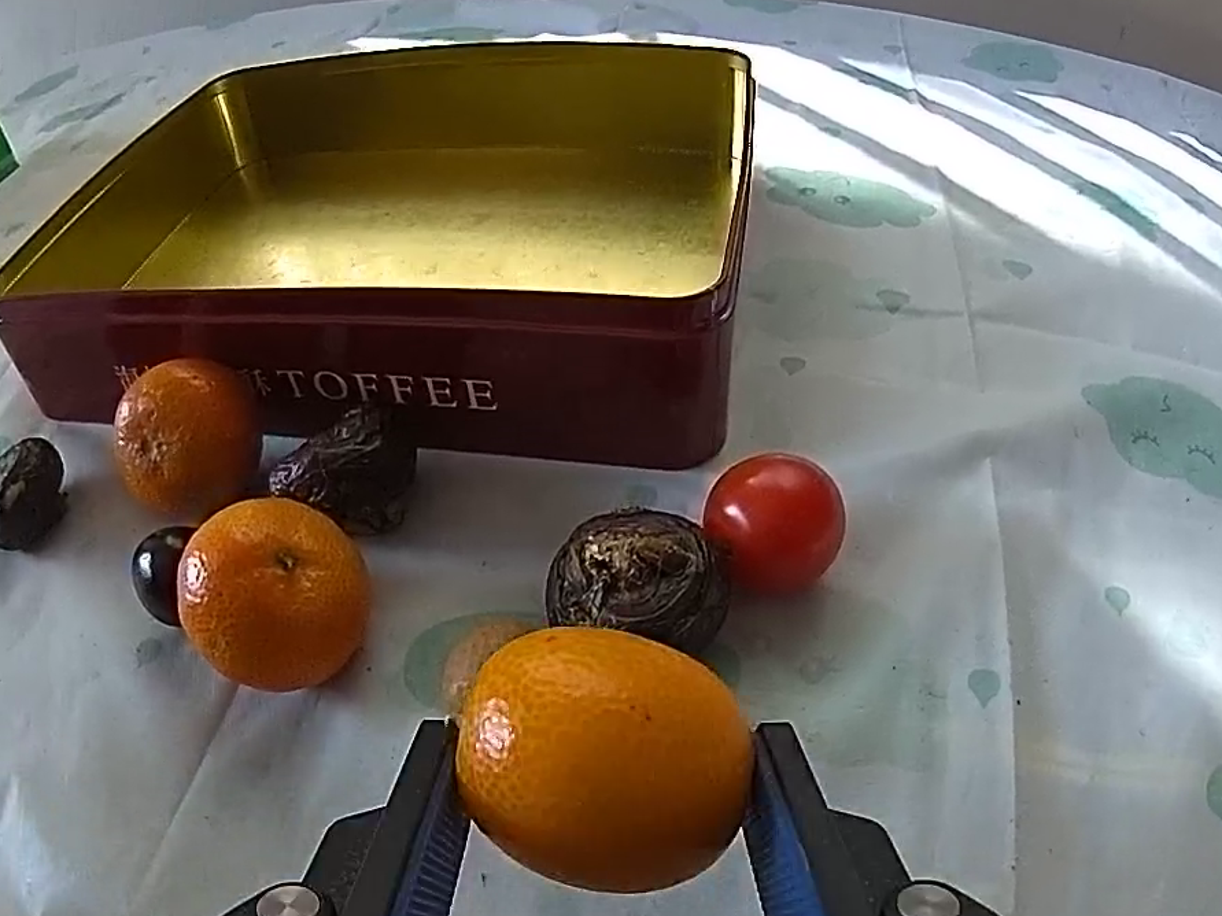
Prompt: Is the smooth cherry tomato at (x=774, y=521) too big across to fit between gripper fingers set to 0.07 m? Write 1 for yes and 0 for no.
Response: 0

Prompt: Relative to where the smooth cherry tomato at (x=774, y=521) is, is the oval orange kumquat farther from the lens or closer to it?
Response: Closer

Prompt: If you start at the oval orange kumquat and move toward the smooth cherry tomato at (x=774, y=521) in the picture, do you go down or up?
Response: Up

